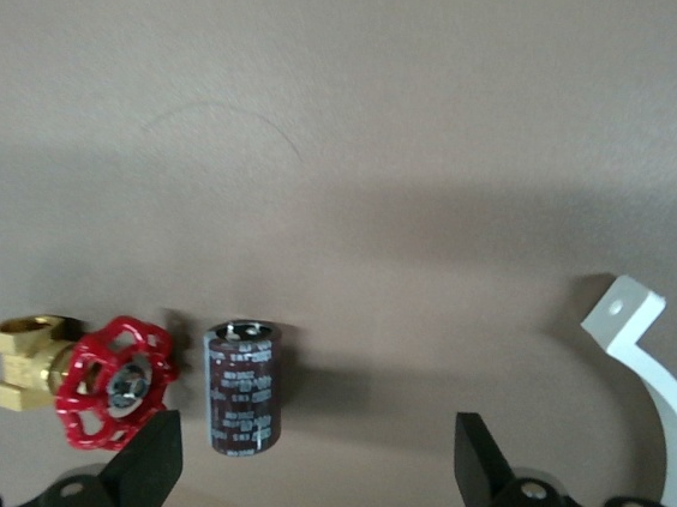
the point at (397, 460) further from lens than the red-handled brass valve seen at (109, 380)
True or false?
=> true
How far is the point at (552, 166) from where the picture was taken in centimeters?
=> 17.3
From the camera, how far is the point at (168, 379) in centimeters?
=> 19.3
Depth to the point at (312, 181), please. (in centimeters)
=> 18.4
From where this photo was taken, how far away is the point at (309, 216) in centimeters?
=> 18.7
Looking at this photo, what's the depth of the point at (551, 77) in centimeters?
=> 16.7
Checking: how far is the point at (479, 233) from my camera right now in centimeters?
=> 18.0
